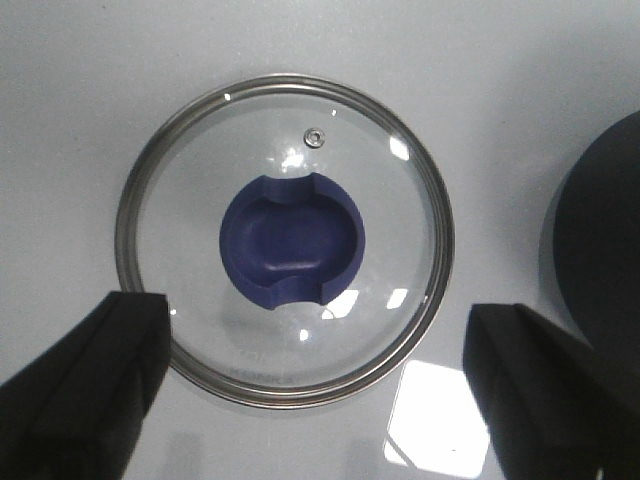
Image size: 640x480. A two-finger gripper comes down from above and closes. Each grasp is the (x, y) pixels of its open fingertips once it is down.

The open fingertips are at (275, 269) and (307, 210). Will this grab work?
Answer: No

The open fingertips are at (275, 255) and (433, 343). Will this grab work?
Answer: No

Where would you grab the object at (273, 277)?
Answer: [[253, 320], [328, 160]]

